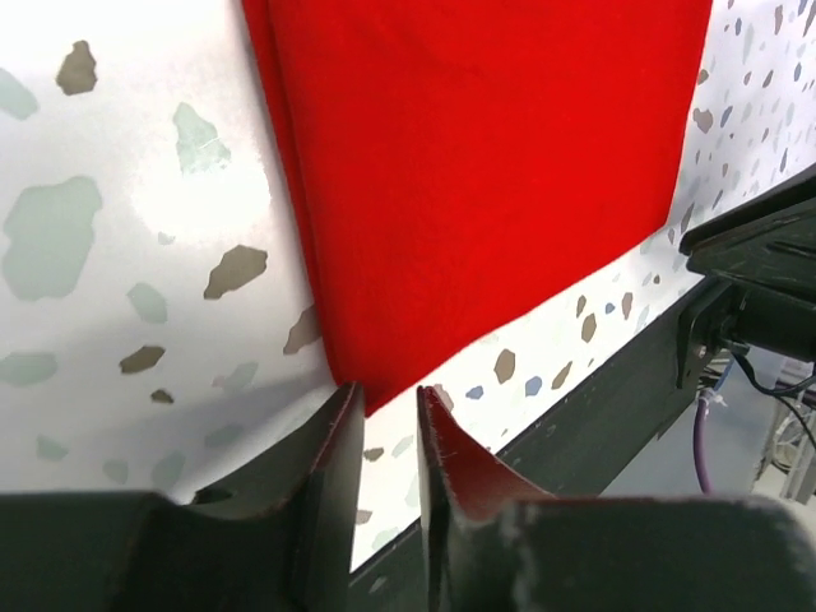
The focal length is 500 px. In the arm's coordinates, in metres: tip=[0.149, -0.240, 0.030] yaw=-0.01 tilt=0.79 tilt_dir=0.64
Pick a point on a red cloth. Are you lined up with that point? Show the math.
Red cloth: pixel (480, 149)
Where the gripper would land if it went straight down: (360, 372)
Gap right in the picture ≈ 0.050 m
Gap up in the picture ≈ 0.066 m
Picture right, in the arm's axes = (cos(yaw), sin(yaw)) = (cos(-0.01), sin(-0.01)) = (1.000, -0.010)
Picture up, in the arm's axes = (-sin(yaw), cos(yaw)) = (0.010, 1.000)
Move = gap right × picture right + gap up × picture up = 0.050 × (1.000, -0.010) + 0.066 × (0.010, 1.000) = (0.051, 0.066) m
Goal = tip + move = (0.149, -0.240) + (0.051, 0.066) = (0.200, -0.174) m
Length of the move = √(0.051² + 0.066²) = 0.083 m
Lined up (within 0.02 m)? 0.083 ≥ 0.02, so no
